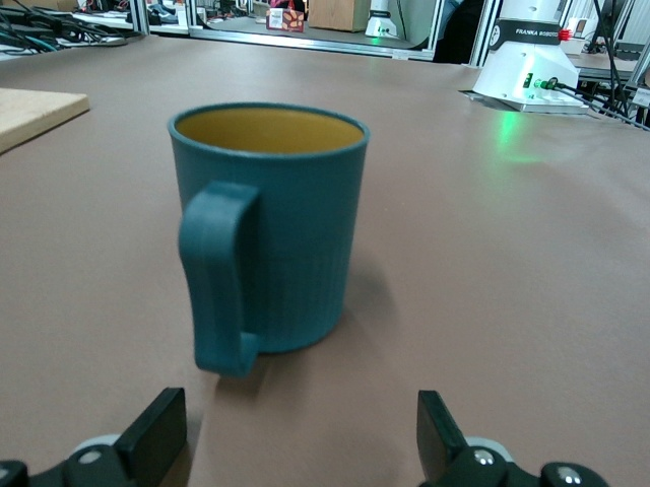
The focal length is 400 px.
### What would a ruler say the cup at column 269, row 171 is, lengthwise in meters?
0.118m.

### Next, the distance between the handle at column 215, row 215 and the cup at column 269, row 171. In meters, please.
0.024m.

